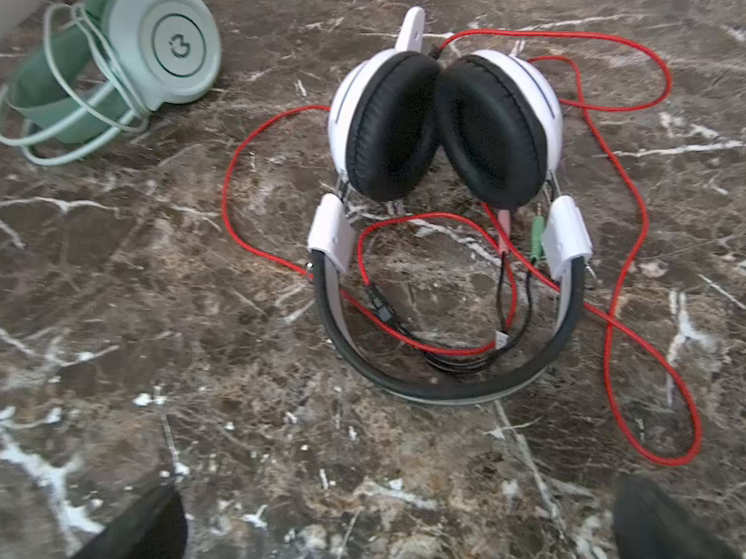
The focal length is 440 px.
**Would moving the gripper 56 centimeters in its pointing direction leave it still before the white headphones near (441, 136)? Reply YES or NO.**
NO

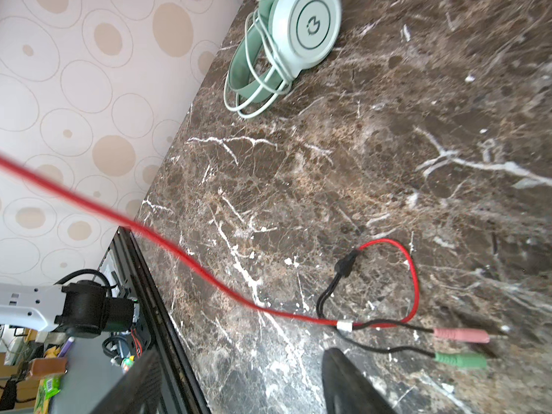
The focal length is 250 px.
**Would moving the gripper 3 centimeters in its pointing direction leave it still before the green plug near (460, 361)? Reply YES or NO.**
YES

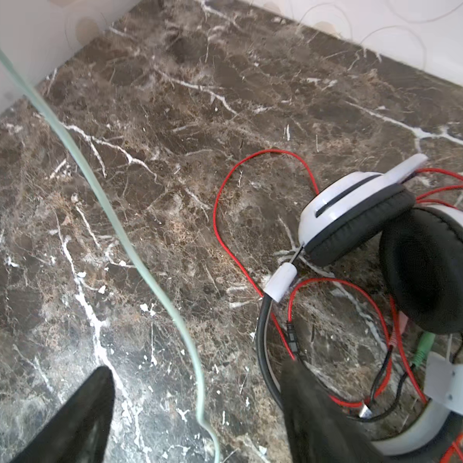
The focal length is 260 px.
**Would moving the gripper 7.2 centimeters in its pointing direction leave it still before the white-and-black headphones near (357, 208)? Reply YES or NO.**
YES

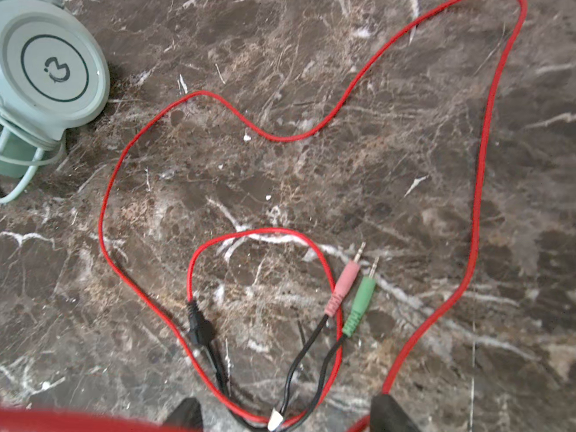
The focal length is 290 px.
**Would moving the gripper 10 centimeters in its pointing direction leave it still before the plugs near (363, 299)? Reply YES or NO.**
NO

